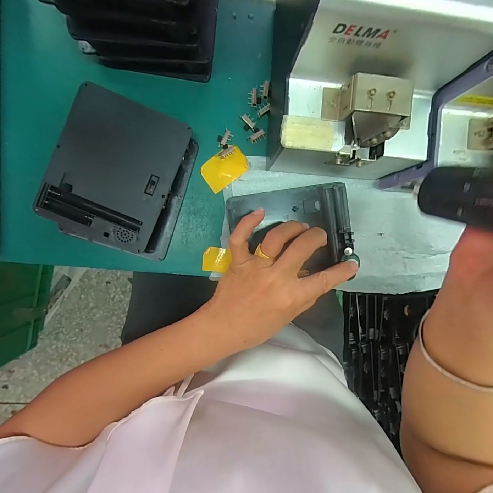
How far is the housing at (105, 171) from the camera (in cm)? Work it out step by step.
Endpoints: (145, 105), (94, 243)
Physical span ≈ 14.5 cm
Span in the image = √((145 - 94)² + (243 - 105)²) = 147 px
Focal length ≈ 260 px
Distance from the camera = focal length · physical span / span in the image = 260 · 14.5 / 147 = 25.6 cm
